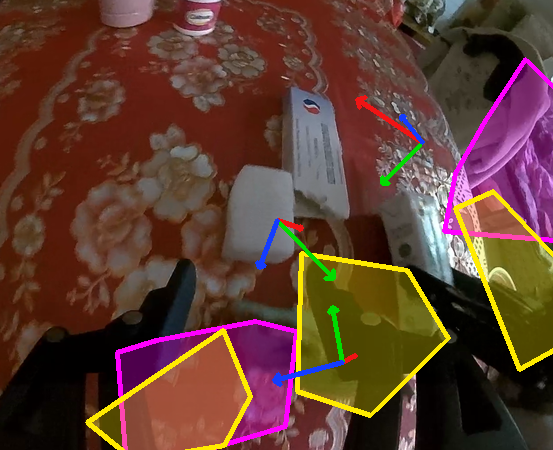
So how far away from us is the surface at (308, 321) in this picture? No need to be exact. I'd say 14 cm.
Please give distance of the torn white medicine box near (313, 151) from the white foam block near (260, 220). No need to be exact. It's about 8 cm.
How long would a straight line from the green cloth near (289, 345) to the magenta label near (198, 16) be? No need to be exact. About 30 cm.
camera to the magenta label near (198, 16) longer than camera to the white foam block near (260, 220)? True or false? True.
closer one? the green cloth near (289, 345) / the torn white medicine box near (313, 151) The green cloth, I think.
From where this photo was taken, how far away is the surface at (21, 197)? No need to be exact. Somewhere near 13 cm.
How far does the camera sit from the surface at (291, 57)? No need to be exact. It's 28 cm away.
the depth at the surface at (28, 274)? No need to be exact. Roughly 12 cm from the viewpoint.
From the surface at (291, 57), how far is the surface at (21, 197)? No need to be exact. Approximately 31 cm.
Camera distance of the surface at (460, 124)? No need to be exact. Somewhere near 70 cm.
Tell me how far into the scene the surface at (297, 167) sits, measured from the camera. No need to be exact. Depth: 20 cm.
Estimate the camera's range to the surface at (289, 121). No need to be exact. Depth: 22 cm.
